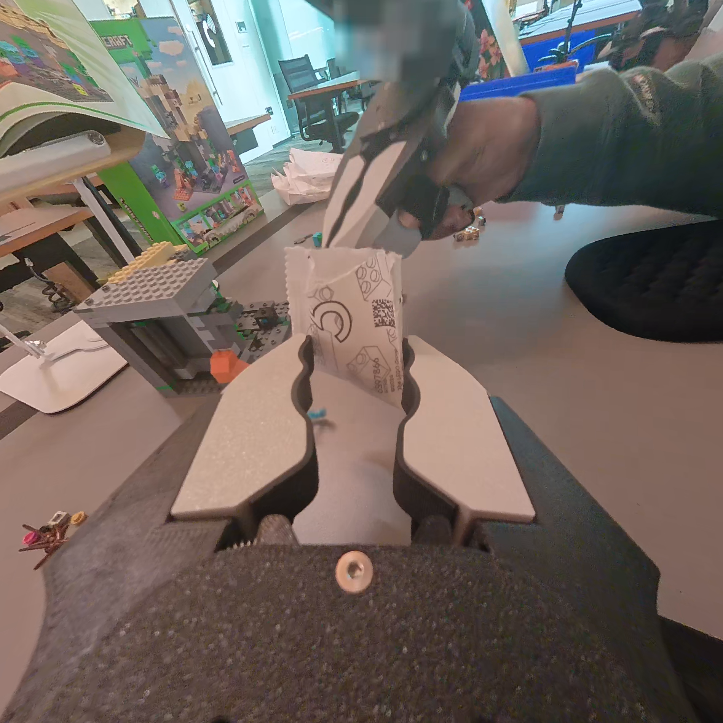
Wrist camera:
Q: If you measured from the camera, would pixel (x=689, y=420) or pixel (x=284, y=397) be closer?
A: pixel (x=284, y=397)
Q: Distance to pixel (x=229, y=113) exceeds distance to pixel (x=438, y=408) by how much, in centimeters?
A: 457.8 centimeters
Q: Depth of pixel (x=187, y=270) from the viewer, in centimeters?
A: 21.2 centimeters
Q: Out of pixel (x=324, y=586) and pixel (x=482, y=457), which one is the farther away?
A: pixel (x=482, y=457)
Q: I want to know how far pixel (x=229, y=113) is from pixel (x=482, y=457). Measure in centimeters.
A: 631.1 centimeters
